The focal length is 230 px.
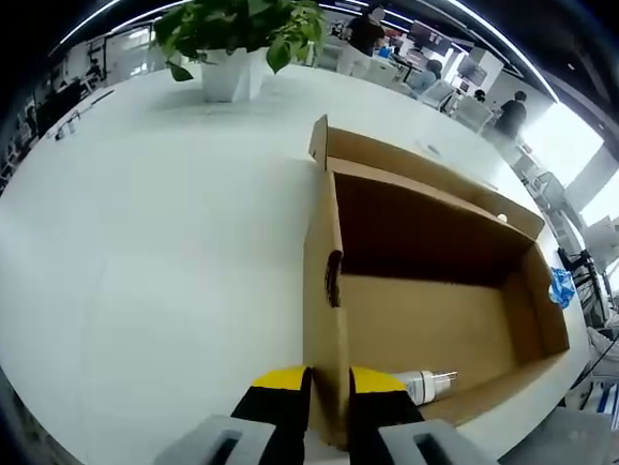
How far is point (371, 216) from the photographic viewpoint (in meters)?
0.166

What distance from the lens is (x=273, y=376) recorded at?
0.288 ft

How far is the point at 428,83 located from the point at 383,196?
8.963 ft

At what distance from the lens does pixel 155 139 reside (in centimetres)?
29.6

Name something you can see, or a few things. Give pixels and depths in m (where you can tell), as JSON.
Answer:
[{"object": "box", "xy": [321, 305]}, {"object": "small white bottle", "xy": [426, 384], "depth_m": 0.123}]

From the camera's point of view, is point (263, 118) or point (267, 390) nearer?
point (267, 390)

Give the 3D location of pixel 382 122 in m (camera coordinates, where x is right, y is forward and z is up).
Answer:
(0.168, 0.479, 0.271)

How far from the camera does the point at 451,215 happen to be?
169mm

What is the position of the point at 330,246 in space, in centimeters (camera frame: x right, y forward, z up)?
(1.0, 11.0, -0.7)

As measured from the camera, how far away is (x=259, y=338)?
0.158 meters

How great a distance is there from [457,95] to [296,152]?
3.200 metres

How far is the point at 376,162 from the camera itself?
11.59 inches

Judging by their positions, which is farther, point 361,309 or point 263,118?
point 263,118

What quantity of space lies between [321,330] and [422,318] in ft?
0.458

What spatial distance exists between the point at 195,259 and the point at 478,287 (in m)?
0.329

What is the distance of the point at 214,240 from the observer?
0.203m

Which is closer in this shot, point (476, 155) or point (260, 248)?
point (260, 248)

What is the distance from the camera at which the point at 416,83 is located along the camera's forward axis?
6.687ft
